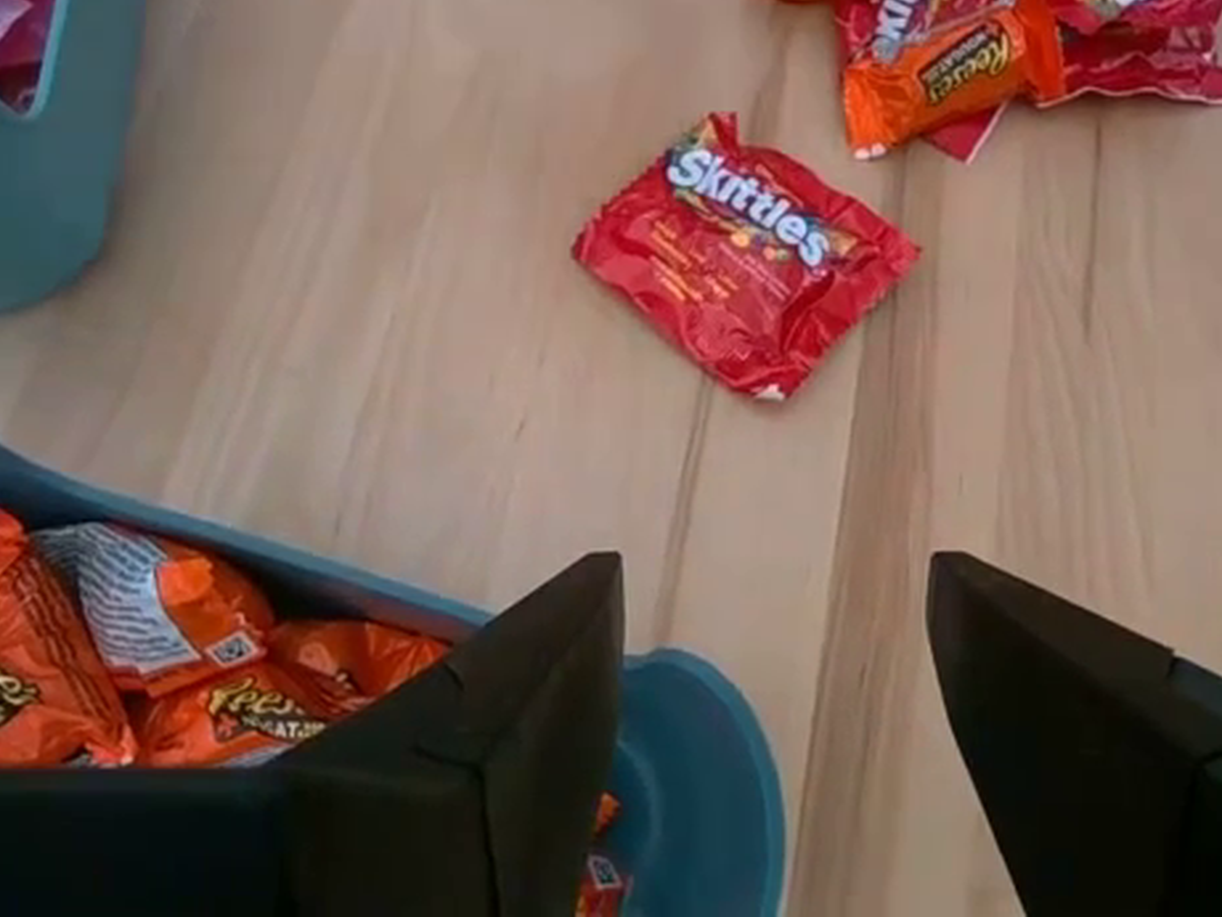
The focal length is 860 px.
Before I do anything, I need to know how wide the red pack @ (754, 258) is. 81 millimeters
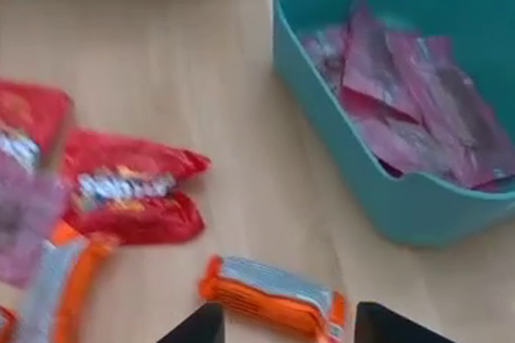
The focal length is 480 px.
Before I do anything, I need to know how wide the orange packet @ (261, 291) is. 28 millimeters
